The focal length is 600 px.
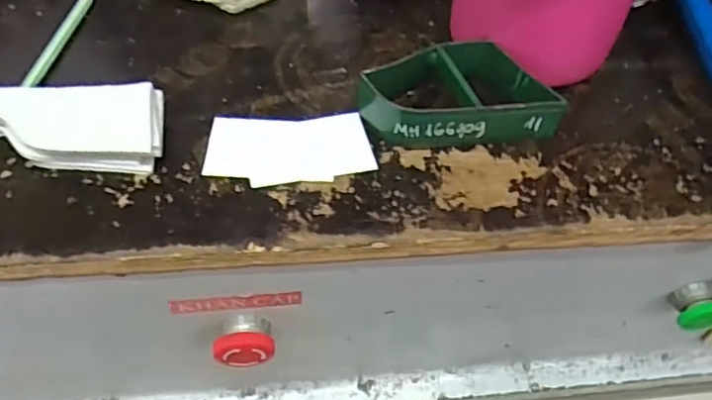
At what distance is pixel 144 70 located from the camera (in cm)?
40.1

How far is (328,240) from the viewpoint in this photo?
1.069 feet

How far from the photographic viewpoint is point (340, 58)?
16.81 inches

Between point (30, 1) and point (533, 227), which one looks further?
point (30, 1)

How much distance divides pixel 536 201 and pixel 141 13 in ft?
1.022

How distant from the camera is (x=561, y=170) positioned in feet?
1.222

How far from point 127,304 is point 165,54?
197mm

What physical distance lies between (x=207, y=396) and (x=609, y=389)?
344 millimetres

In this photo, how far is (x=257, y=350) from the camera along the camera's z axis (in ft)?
1.256

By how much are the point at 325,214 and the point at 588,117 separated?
0.655 feet

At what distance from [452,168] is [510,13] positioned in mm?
127

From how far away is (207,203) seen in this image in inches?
13.20

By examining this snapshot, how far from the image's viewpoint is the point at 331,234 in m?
0.327

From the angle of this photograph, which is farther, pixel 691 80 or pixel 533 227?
pixel 691 80

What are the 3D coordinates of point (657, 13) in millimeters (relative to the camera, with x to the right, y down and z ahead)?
(247, -153, 492)

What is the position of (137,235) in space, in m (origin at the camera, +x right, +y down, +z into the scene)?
(-0.115, 0.019, 0.317)

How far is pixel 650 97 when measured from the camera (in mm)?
427

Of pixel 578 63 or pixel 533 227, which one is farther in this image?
pixel 578 63

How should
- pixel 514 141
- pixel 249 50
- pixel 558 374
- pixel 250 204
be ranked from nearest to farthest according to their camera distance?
1. pixel 250 204
2. pixel 514 141
3. pixel 249 50
4. pixel 558 374

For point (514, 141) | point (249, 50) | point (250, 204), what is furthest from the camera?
point (249, 50)

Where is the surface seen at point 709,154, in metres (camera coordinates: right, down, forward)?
(0.231, -0.029, 0.392)

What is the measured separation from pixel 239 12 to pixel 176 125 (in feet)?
0.426

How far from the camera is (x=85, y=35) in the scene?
42.1 cm
